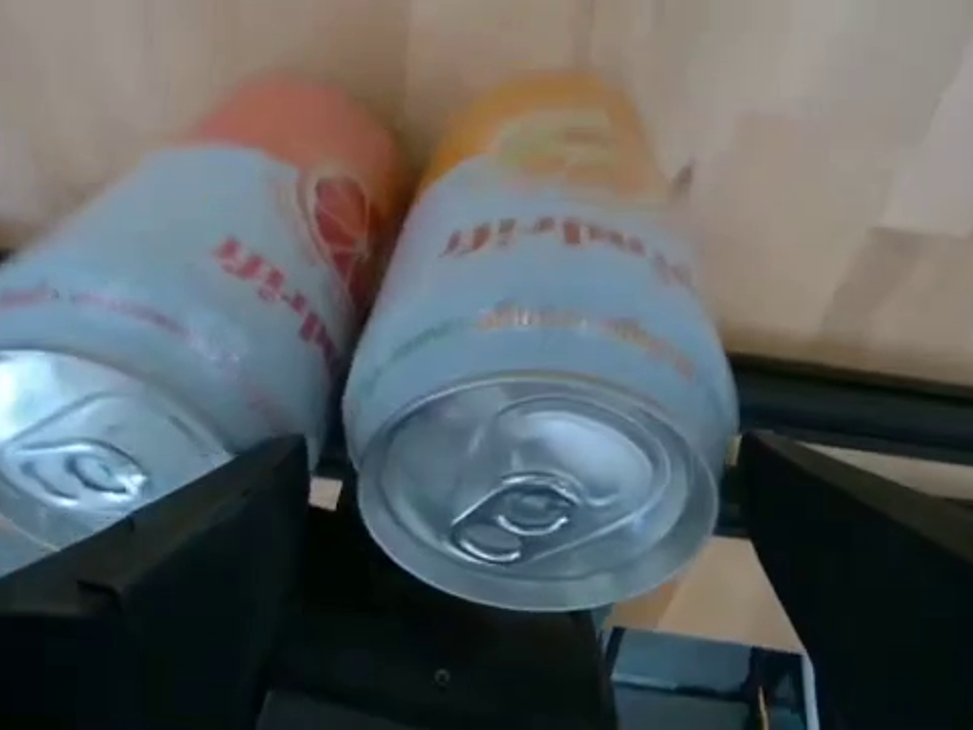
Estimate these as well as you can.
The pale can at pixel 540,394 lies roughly 2.4 cm from the fingertips.
